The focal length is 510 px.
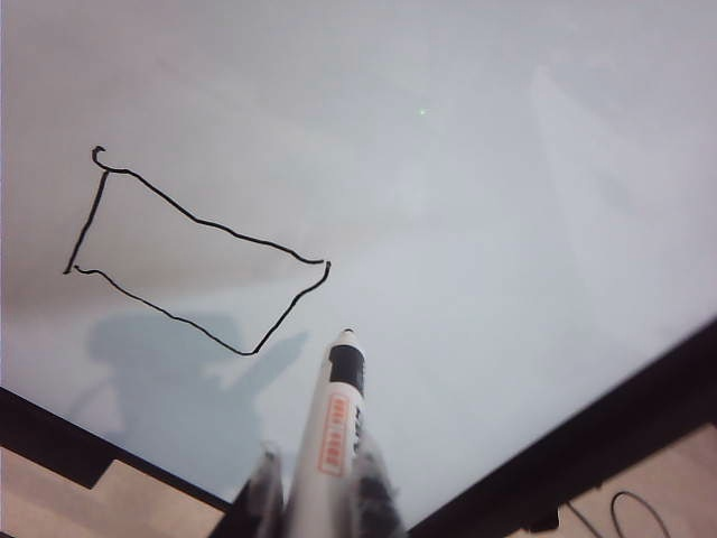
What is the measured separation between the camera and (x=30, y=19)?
8.37 inches

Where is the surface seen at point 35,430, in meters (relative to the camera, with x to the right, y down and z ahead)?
(-0.248, 0.123, 0.384)

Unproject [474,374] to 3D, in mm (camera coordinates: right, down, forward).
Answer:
(58, 57, 271)

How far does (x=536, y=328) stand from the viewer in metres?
0.245

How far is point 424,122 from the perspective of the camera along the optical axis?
20.0 cm

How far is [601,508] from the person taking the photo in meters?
1.529

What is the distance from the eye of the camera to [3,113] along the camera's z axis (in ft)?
0.799

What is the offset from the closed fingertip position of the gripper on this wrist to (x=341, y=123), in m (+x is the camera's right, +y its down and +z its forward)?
(-0.001, -0.096, 0.113)

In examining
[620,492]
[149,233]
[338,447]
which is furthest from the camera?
[620,492]

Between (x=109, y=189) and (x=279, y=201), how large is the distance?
0.297 ft

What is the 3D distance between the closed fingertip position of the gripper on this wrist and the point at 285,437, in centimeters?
26.2

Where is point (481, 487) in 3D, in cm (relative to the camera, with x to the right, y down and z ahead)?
(7.3, 13.7, 32.0)

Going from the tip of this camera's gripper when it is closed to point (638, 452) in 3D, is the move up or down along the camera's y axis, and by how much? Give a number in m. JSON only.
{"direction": "down", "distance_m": 0.055}

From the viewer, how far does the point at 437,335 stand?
0.261 meters

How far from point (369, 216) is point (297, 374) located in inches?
4.77

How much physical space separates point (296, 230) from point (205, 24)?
9.4cm

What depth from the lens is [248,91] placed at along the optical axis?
0.687ft

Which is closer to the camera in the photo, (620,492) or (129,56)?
(129,56)

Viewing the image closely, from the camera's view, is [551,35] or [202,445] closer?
[551,35]

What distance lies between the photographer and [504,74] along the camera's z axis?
0.602ft

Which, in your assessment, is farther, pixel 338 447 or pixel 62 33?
pixel 62 33

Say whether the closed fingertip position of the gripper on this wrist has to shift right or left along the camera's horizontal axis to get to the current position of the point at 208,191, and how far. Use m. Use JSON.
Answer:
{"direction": "left", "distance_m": 0.065}

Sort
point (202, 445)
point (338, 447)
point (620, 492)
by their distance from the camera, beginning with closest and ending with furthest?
point (338, 447) → point (202, 445) → point (620, 492)

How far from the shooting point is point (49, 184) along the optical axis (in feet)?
0.861

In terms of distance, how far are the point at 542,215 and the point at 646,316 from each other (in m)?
0.069

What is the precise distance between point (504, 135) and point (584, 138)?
0.094ft

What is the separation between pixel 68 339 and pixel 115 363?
3.4 cm
